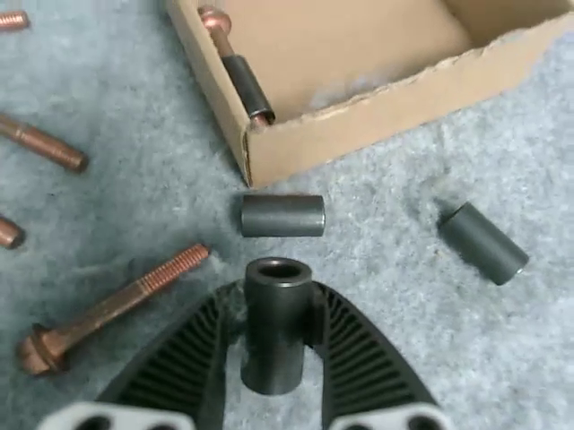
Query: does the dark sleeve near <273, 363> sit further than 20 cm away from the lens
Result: nope
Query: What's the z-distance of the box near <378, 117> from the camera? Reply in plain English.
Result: From the lens, the box near <378, 117> is about 17.0 cm away.
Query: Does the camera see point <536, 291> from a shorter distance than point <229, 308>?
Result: nope
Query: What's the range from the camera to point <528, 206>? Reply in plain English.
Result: The range from the camera to point <528, 206> is 19.1 cm.
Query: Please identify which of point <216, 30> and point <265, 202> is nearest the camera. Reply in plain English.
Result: Of point <216, 30> and point <265, 202>, nearest the camera position is point <265, 202>.
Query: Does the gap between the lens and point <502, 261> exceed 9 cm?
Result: yep
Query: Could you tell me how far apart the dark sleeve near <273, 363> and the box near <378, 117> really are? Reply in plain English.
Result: The vector from the dark sleeve near <273, 363> to the box near <378, 117> has a length of 10.8 cm.
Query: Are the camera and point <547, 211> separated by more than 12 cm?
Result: yep
